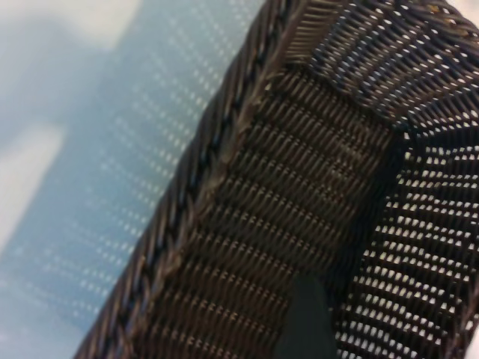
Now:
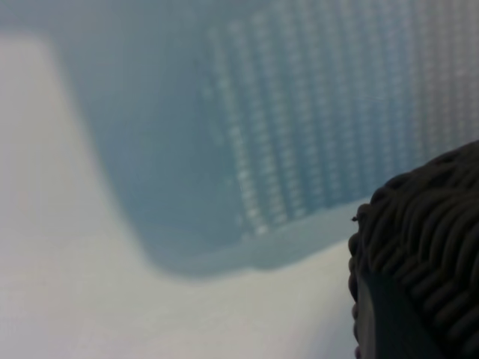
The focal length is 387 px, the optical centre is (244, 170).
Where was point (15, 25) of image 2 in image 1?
out of view
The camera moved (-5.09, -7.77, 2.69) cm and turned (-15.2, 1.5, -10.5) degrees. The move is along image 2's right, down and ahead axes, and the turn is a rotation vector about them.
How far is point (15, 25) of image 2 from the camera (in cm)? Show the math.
Match in image 1: out of view, so can't triangulate
Estimated depth: about 16.0 cm
